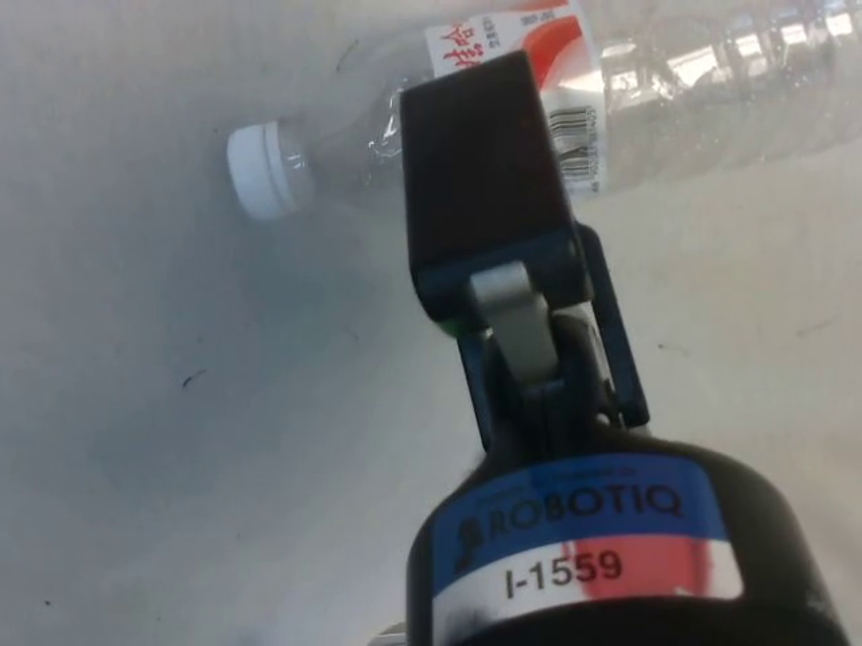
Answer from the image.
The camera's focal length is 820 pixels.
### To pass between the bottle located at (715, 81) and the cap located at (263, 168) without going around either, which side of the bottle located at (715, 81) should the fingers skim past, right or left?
Left.

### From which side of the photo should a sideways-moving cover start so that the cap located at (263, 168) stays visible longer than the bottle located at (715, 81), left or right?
Right.

